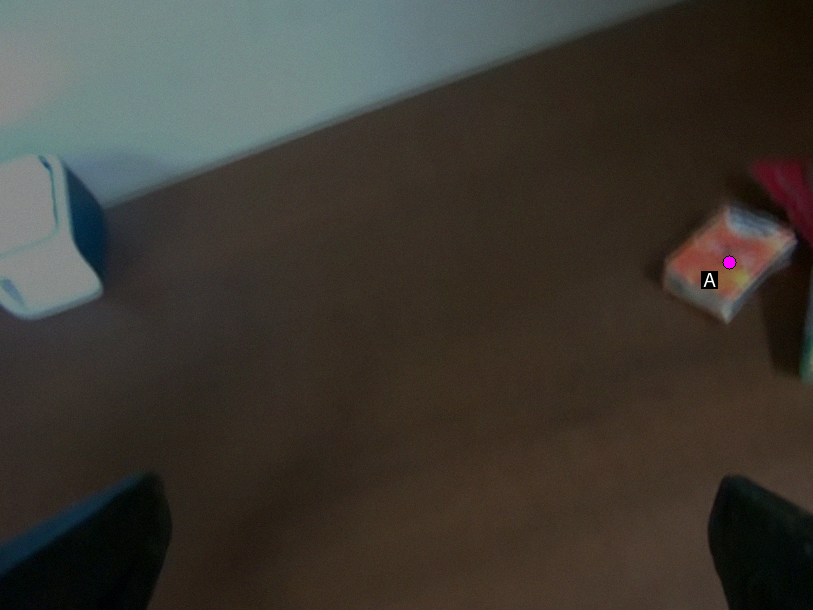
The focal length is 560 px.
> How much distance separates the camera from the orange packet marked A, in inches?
About 15.0 inches from the camera.
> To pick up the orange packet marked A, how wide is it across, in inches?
Best guess: 2.3 inches.
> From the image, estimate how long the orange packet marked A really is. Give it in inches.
It's about 3.4 inches long.
